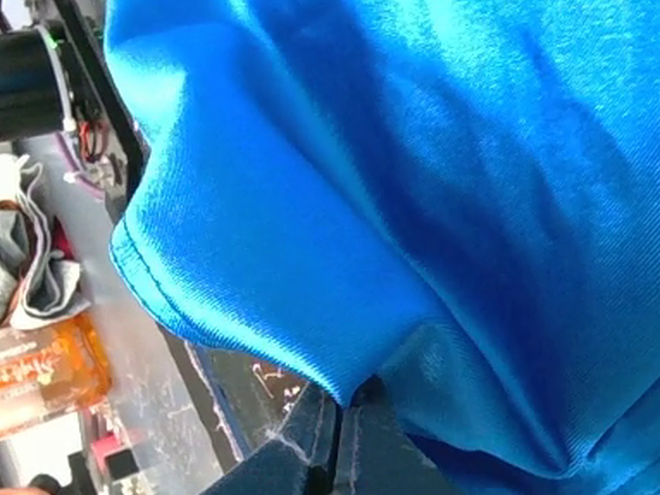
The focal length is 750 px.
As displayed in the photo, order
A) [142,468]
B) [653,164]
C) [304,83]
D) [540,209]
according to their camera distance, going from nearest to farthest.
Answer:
[653,164]
[540,209]
[304,83]
[142,468]

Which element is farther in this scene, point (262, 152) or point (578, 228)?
point (262, 152)

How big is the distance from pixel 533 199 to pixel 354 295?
38 millimetres

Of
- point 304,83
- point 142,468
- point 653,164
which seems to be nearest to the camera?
point 653,164

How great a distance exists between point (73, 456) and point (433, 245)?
99.0 cm

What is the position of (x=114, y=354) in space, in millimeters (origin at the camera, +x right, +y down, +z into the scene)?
(-199, 101, 707)

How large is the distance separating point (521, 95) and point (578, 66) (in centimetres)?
1.4

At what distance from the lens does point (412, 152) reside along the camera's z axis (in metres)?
0.161

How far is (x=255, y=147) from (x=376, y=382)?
0.190 feet

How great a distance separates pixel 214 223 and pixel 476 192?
5.2 cm

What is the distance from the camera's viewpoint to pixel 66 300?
72.0 centimetres

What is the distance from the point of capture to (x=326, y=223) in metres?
0.153

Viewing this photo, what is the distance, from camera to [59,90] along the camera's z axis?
46.1 cm

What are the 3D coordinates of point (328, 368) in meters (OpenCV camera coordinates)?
(0.000, 0.022, 0.132)

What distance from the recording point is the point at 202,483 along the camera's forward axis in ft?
1.653

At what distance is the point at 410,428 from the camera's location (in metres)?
0.147

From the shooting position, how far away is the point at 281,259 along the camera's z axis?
0.147m

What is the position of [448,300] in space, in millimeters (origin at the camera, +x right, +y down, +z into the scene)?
(25, 11, 154)

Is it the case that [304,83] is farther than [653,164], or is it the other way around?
[304,83]

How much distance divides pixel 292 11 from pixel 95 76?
0.954ft

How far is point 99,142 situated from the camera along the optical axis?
0.475m

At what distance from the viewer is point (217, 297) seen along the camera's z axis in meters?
0.144

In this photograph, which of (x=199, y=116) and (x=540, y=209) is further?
(x=199, y=116)
